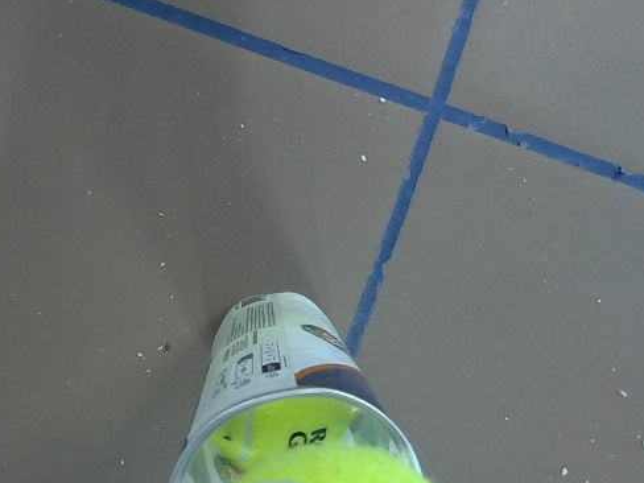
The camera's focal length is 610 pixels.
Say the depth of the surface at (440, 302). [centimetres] 39.1 centimetres.
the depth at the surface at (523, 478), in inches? 16.0 inches.
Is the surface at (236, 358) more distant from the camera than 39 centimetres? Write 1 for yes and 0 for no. 0
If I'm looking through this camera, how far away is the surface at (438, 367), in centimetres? 39.5 centimetres.
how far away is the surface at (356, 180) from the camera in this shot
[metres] 0.380 metres.
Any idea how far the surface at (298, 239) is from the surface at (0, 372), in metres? 0.200 metres.
